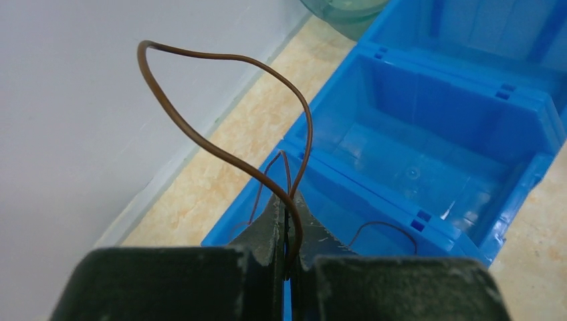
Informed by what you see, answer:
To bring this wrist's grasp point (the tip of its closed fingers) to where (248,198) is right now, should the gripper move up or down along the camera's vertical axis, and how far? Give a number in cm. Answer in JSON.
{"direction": "down", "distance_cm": 2.3}

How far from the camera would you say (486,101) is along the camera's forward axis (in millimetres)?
285

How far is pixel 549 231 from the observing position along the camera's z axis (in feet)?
1.008

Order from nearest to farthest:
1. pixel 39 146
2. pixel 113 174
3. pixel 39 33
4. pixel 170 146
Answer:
pixel 39 33, pixel 39 146, pixel 113 174, pixel 170 146

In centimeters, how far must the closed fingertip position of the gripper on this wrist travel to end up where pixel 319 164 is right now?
16.4

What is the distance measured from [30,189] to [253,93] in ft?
1.209

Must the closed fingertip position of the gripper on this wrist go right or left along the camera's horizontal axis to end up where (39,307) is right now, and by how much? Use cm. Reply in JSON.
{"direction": "left", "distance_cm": 2.6}

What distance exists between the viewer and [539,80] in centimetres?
37.3

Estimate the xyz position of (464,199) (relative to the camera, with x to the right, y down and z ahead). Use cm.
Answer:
(21.3, 4.7, 34.7)

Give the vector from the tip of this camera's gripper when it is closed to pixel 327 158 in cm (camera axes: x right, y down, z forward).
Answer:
(4.2, -2.2, 15.9)

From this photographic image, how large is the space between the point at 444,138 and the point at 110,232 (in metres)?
0.565

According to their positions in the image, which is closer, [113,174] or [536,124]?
[536,124]

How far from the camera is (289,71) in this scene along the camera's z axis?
538mm

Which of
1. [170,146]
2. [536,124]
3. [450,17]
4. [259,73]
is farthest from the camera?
[259,73]

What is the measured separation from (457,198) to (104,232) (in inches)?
22.17

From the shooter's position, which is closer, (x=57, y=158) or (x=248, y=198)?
(x=248, y=198)

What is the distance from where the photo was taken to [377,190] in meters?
0.277

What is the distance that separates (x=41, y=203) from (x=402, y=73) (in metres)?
0.521

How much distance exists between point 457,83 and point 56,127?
1.617 feet

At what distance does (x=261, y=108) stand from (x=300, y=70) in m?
0.100

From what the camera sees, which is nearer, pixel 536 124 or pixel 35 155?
pixel 536 124

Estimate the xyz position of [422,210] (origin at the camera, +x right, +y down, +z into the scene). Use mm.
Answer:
(120, 44, 256)

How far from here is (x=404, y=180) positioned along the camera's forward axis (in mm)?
380

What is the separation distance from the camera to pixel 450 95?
310mm

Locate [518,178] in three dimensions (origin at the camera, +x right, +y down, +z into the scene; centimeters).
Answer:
(23.9, 1.9, 29.6)

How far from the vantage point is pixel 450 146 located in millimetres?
376

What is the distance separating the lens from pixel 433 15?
0.420 m
